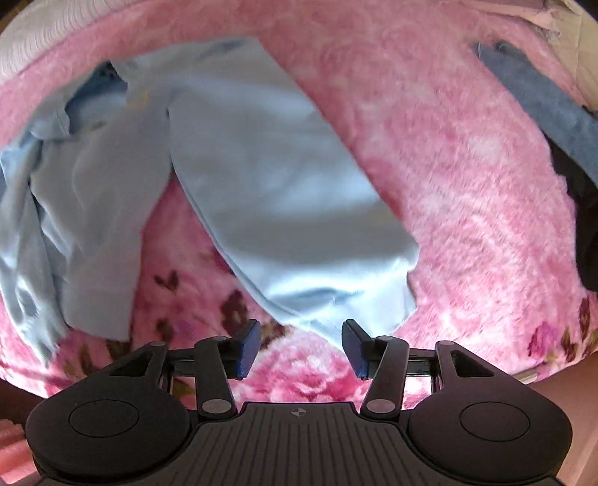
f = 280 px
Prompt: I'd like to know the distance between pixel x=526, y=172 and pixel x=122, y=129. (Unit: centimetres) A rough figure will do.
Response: 54 centimetres

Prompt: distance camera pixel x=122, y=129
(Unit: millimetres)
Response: 276 millimetres

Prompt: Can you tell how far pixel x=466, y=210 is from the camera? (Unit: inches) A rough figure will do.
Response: 11 inches

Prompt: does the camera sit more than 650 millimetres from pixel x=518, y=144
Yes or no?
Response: No

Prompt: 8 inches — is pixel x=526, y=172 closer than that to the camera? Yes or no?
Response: No

